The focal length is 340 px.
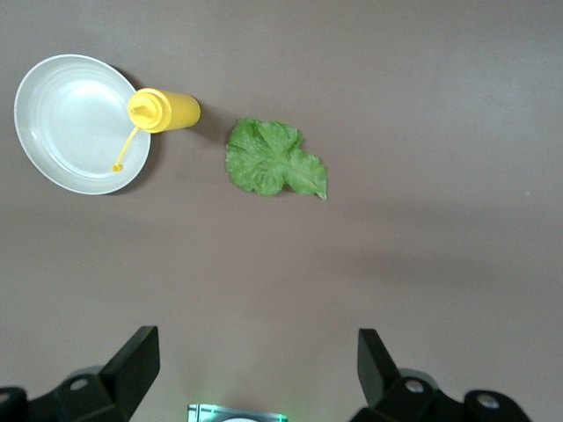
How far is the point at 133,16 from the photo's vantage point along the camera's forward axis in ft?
1.547

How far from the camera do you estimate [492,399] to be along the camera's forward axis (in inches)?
3.71

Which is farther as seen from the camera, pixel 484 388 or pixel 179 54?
pixel 484 388

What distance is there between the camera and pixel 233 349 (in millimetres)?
621

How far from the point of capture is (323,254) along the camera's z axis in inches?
22.15

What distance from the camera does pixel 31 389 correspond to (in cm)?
65.9

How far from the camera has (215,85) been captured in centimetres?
49.4

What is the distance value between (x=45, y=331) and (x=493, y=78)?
857mm

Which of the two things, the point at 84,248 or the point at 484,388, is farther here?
the point at 484,388

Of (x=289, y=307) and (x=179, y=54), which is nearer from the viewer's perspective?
(x=179, y=54)

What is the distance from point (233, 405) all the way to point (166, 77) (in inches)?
23.63

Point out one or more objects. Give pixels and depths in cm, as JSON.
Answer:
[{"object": "beige plate", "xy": [71, 123], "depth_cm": 51.0}, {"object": "yellow squeeze bottle", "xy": [168, 109], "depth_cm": 37.5}, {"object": "green lettuce leaf", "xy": [274, 158], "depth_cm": 51.0}]

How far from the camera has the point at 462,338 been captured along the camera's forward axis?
59.9cm

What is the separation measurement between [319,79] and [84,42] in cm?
34.2

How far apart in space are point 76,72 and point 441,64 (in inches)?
20.46

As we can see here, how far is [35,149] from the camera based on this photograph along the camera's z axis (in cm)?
50.9

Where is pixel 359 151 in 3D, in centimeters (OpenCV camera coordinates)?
(11.4, -9.2, 51.4)

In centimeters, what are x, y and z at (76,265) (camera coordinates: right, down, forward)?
(-35.7, 9.3, 58.3)
